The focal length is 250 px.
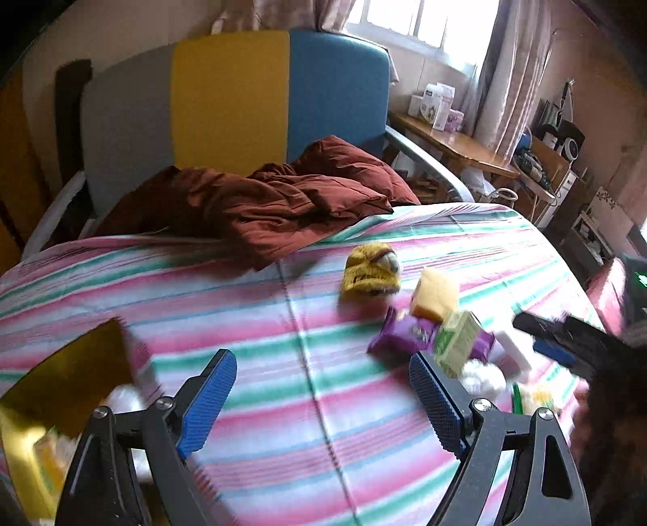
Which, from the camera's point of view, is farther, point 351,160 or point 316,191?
point 351,160

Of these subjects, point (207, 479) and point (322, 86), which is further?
point (322, 86)

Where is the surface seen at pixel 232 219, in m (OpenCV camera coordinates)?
(-0.100, -0.071, 0.260)

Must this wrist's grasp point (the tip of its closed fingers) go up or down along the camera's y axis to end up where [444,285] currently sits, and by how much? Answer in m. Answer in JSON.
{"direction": "up", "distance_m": 0.033}

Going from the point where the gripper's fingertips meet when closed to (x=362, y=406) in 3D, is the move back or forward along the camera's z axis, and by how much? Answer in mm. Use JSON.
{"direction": "forward", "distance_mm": 76}

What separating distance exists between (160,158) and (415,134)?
38.64 inches

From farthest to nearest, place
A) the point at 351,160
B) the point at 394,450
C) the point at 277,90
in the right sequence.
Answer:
the point at 277,90 > the point at 351,160 > the point at 394,450

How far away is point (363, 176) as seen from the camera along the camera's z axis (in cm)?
51.4

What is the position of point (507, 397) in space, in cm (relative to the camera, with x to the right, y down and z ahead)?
(22.9, 14.0, 21.9)

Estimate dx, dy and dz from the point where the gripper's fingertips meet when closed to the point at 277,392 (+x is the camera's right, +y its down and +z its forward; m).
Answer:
(-0.040, 0.062, 0.074)

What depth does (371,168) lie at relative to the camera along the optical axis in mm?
526

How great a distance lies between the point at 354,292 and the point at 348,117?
731mm

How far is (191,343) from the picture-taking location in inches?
8.62

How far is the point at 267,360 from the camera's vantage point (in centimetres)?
22.3

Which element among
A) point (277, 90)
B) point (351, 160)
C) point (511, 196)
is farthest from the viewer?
point (511, 196)

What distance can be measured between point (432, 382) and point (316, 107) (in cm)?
84.1

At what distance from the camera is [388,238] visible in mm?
362

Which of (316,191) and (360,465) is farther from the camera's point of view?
(316,191)

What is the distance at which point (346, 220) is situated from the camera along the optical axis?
0.34m

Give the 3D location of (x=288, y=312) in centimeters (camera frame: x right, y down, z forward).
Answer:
(-3.6, 3.0, 25.9)

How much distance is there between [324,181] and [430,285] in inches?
9.35

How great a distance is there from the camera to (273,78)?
0.56 m

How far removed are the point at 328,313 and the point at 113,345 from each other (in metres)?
0.22

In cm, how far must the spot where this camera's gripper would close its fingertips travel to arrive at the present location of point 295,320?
12.7

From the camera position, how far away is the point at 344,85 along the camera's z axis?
635 millimetres

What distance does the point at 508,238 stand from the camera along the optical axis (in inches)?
17.47

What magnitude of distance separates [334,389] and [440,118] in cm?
120.7
